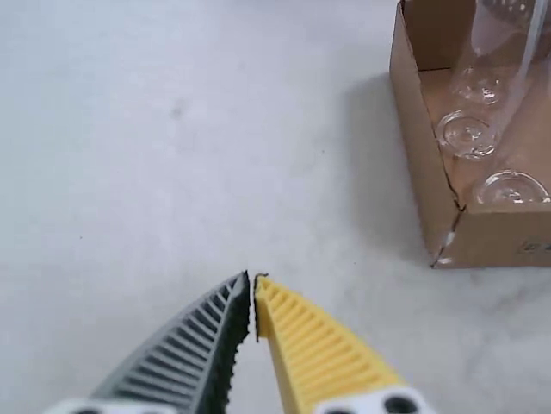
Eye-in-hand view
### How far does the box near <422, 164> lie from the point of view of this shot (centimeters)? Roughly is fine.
It's about 20 centimeters away.

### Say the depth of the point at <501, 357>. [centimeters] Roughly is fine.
Depth: 17 centimeters.

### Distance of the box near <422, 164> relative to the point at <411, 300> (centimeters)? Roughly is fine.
Around 7 centimeters, point to point.

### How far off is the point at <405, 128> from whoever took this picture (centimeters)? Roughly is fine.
The camera is 23 centimeters from the point at <405, 128>.

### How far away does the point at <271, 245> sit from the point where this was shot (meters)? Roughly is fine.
About 0.21 meters.

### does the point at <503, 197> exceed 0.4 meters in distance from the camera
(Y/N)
N

